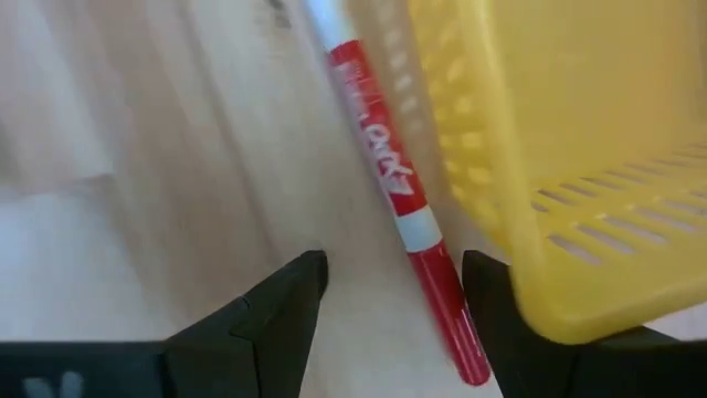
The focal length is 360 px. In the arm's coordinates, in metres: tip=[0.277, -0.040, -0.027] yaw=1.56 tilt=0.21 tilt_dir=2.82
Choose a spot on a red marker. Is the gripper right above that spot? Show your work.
Red marker: at (403, 210)
Where the gripper would land: (388, 261)
Error right in the picture ≈ 0.002 m
Error up in the picture ≈ 0.019 m
Picture right, in the arm's axes = (cos(yaw), sin(yaw)) = (cos(1.56), sin(1.56)) = (0.011, 1.000)
Picture up, in the arm's axes = (-sin(yaw), cos(yaw)) = (-1.000, 0.011)
Move = error right × picture right + error up × picture up = 0.002 × (0.011, 1.000) + 0.019 × (-1.000, 0.011) = (-0.019, 0.002) m
Target = tip + move = (0.277, -0.040) + (-0.019, 0.002) = (0.258, -0.038) m
Length of the move = √((-0.019)² + 0.002²) = 0.019 m
Lined up (within 0.02 m)? 0.019 < 0.02, so yes
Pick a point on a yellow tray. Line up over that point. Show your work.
Yellow tray: at (574, 166)
Where the gripper would land: (388, 261)
Error right in the picture ≈ 0.053 m
Error up in the picture ≈ 0.030 m
Picture right, in the arm's axes = (cos(yaw), sin(yaw)) = (cos(1.56), sin(1.56)) = (0.011, 1.000)
Picture up, in the arm's axes = (-sin(yaw), cos(yaw)) = (-1.000, 0.011)
Move = error right × picture right + error up × picture up = 0.053 × (0.011, 1.000) + 0.030 × (-1.000, 0.011) = (-0.029, 0.053) m
Target = tip + move = (0.277, -0.040) + (-0.029, 0.053) = (0.248, 0.013) m
Length of the move = √((-0.029)² + 0.053²) = 0.060 m
Lined up before the move (within 0.02 m)? 0.060 ≥ 0.02, so no
